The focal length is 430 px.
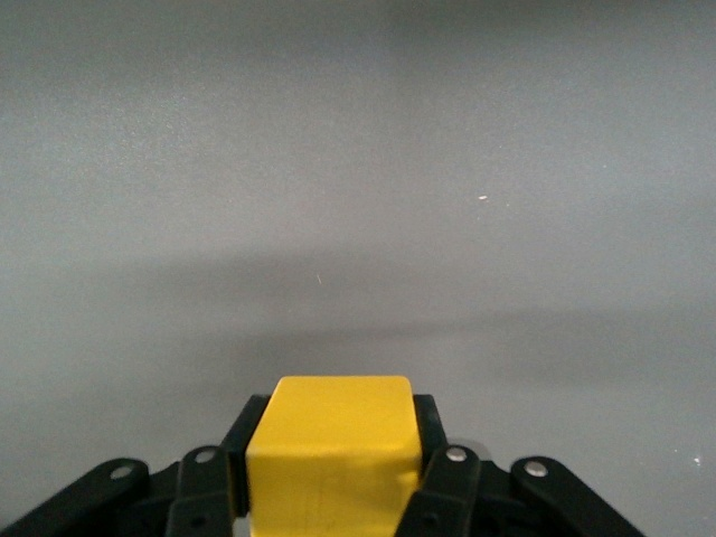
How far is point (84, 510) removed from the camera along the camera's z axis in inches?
3.73

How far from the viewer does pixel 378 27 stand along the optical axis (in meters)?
0.267

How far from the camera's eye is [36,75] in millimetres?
292

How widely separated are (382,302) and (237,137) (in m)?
0.150

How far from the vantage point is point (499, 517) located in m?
0.102

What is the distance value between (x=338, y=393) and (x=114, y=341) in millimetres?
267

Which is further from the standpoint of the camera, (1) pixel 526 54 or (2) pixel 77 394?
(2) pixel 77 394

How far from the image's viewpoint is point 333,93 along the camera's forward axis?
278mm

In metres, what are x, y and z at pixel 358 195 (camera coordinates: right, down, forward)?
(-0.002, -0.050, 0.291)

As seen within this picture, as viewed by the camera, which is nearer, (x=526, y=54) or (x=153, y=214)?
(x=526, y=54)

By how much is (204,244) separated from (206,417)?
0.464ft

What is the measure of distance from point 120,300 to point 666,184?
1.277 feet

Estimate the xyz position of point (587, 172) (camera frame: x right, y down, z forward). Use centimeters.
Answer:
(14.6, -6.3, 27.6)

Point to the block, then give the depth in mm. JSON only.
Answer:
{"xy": [332, 459], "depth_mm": 114}

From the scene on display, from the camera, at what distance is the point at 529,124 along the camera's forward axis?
0.894ft

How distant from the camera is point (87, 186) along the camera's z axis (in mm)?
307

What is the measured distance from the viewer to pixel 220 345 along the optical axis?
0.328 m

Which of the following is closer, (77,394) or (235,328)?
(235,328)
